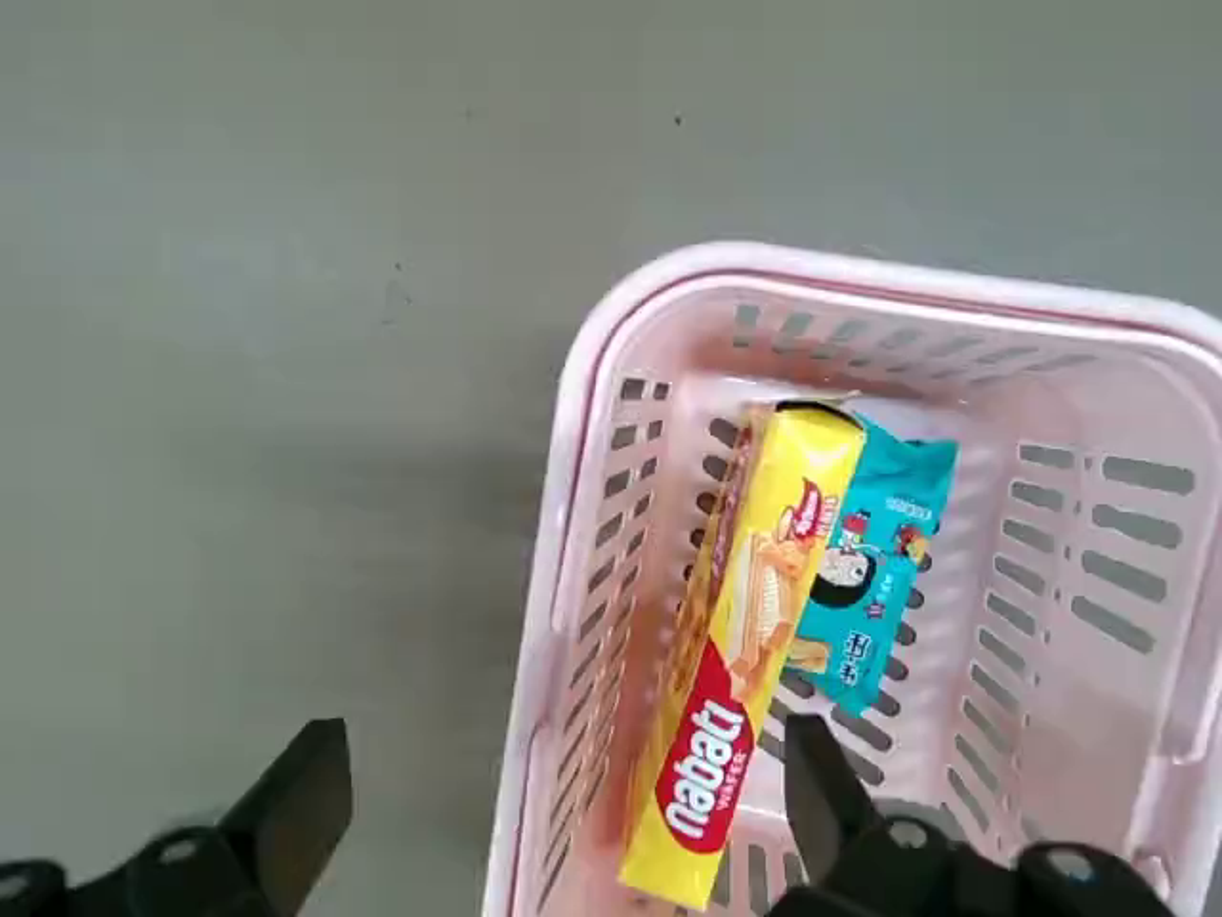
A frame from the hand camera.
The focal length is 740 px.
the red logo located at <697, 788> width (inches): 1
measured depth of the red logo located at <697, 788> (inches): 11
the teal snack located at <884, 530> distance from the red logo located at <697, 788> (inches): 5
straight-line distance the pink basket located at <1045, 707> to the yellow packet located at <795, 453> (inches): 5
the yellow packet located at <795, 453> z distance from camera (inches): 10
